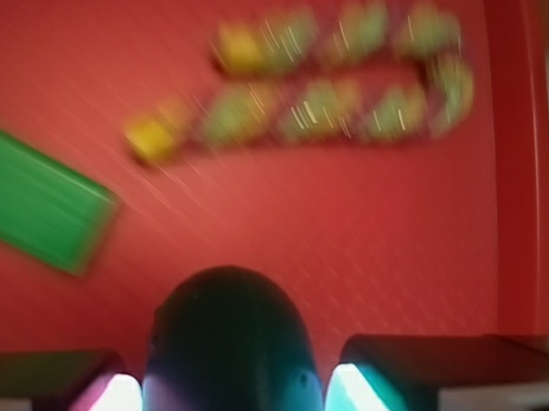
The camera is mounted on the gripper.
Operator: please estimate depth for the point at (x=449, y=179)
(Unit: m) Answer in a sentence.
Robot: From where the picture was taken, the point at (x=449, y=179) is about 0.162 m away.
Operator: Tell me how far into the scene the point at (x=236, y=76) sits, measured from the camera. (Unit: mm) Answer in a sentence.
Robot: Relative to the camera, the point at (x=236, y=76) sits at a depth of 132 mm.
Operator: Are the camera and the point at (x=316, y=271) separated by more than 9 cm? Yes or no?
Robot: yes
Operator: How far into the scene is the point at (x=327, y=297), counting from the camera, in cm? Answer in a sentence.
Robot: The range from the camera to the point at (x=327, y=297) is 14.1 cm.
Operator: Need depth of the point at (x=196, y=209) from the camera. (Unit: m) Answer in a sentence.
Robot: The point at (x=196, y=209) sits 0.124 m from the camera.
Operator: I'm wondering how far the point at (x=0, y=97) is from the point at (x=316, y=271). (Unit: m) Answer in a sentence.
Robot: The point at (x=316, y=271) and the point at (x=0, y=97) are 0.114 m apart.
